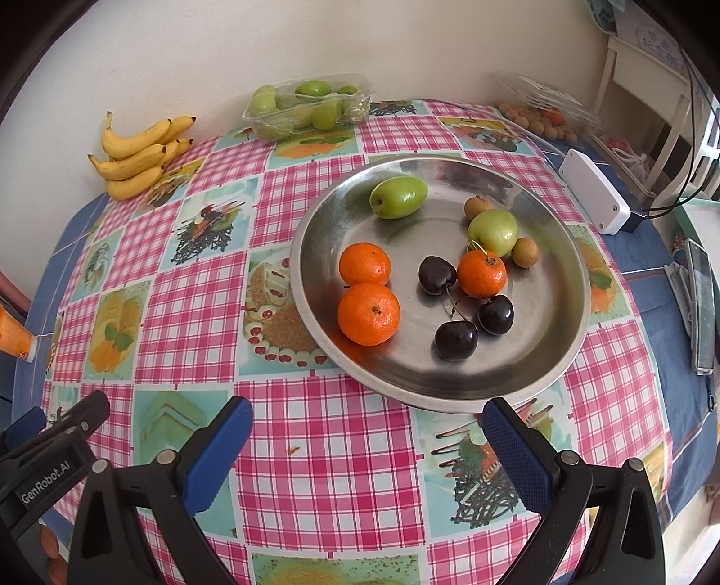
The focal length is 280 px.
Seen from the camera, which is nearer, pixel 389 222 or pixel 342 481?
pixel 342 481

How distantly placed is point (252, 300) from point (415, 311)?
0.132 m

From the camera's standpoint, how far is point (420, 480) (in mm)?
150

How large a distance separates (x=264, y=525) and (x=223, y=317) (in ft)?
0.548

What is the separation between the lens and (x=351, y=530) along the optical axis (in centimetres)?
13.7

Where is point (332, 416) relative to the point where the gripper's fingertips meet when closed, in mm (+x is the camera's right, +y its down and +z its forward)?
(-23, 29, 43)

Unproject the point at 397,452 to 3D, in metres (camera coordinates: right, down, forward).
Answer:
(0.020, 0.085, 0.159)

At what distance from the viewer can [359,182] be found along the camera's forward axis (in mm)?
231

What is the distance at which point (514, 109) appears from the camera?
0.332 meters

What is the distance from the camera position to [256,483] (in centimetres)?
15.2

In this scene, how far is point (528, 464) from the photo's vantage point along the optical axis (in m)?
0.064

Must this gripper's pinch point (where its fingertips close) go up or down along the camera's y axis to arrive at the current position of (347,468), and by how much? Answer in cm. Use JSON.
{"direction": "down", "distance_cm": 5.9}

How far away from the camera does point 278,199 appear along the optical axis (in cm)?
26.7

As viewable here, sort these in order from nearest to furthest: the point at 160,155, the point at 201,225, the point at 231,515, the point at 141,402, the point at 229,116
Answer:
the point at 231,515, the point at 141,402, the point at 201,225, the point at 160,155, the point at 229,116

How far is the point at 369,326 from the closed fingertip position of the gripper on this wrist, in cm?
4.7

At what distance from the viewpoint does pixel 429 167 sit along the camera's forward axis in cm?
23.9

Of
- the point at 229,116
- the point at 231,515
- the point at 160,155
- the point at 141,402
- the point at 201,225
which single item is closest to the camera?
the point at 231,515

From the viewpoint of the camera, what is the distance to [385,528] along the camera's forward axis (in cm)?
13.6

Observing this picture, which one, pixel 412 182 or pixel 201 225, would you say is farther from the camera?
pixel 201 225

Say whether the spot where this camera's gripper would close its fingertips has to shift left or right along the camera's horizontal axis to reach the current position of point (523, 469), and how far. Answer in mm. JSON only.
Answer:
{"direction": "right", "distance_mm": 48}

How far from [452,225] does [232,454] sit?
24.0cm

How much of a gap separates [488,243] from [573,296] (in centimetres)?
8.1

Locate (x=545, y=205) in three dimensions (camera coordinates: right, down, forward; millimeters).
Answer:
(166, -102, 201)

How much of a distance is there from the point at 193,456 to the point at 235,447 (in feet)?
0.074

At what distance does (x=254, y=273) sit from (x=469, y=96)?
484 millimetres

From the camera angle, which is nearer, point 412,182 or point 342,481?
point 342,481

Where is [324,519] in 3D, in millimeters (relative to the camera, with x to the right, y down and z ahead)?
(-26, 129, 141)
